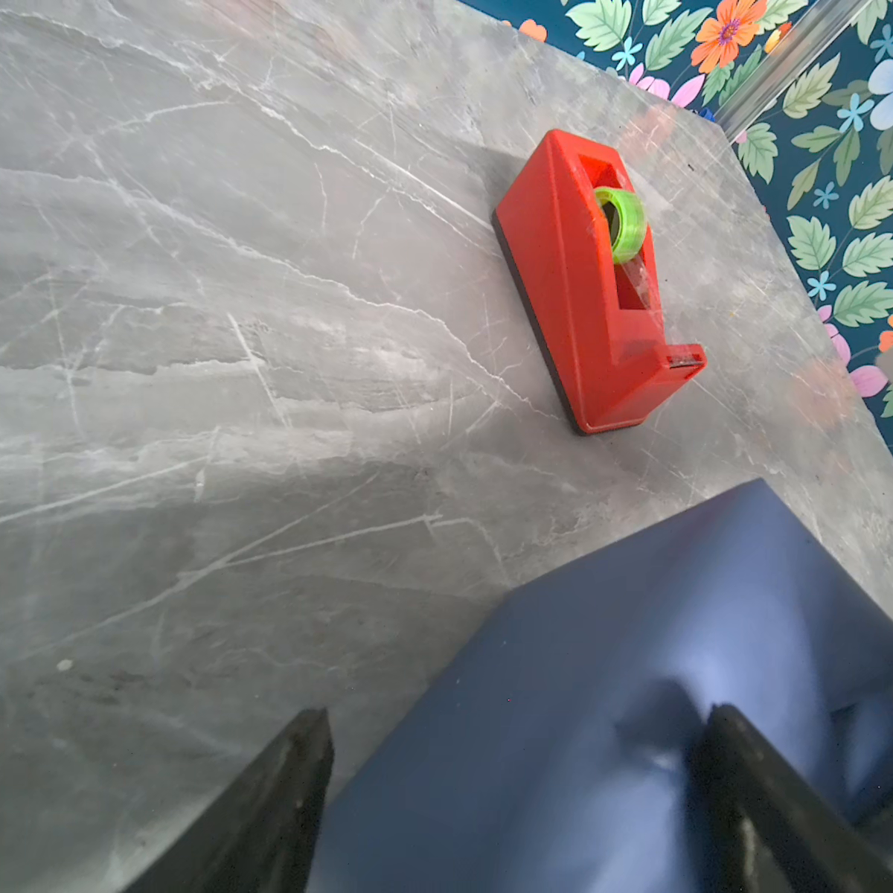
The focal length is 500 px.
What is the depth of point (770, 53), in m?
0.636
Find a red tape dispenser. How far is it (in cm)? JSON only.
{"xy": [595, 295], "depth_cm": 27.4}
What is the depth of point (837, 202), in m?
0.632
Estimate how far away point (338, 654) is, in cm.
18.6
